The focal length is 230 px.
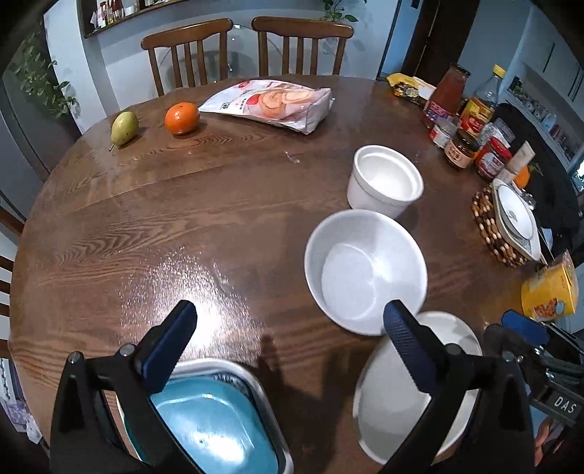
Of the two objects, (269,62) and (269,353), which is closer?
(269,353)

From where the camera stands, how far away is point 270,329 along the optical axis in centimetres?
19.7

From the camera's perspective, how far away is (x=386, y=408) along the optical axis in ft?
0.527

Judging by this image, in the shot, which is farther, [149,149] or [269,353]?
[149,149]

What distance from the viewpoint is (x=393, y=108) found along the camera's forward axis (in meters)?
0.441

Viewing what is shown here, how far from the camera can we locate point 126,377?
0.155 feet

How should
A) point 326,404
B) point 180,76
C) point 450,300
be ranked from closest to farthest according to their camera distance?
point 326,404
point 450,300
point 180,76

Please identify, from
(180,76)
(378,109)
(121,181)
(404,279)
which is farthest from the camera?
(180,76)

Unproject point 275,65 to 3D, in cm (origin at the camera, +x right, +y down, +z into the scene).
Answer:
(-10.3, -101.6, 102.1)

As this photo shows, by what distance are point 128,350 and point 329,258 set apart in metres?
0.192

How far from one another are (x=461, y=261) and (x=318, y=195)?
0.740 feet

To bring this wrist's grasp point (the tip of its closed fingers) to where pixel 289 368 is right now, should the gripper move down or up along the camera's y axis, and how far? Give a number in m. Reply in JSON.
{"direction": "down", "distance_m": 0.085}

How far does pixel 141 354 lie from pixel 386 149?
293mm

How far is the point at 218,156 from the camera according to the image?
299mm

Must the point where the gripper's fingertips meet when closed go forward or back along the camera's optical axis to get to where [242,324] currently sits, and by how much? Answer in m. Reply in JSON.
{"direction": "forward", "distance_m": 0.066}

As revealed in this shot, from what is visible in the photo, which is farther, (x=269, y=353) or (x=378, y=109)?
(x=378, y=109)

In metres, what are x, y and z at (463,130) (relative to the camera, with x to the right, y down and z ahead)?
(0.335, -0.213, 0.308)

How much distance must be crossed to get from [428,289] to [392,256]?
0.251ft

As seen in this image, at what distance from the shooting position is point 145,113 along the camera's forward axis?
365 mm

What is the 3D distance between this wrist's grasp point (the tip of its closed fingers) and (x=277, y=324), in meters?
0.085

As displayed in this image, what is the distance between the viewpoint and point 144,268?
0.692ft

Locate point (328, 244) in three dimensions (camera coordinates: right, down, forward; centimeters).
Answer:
(3.4, 0.6, 21.7)

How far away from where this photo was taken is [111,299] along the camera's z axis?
188mm

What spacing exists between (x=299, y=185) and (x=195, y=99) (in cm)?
34.0

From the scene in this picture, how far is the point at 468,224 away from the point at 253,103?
1.337 feet

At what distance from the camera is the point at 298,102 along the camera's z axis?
28.9cm

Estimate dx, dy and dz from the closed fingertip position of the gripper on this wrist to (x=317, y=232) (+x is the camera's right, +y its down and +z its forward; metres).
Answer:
(0.021, -0.040, 0.063)
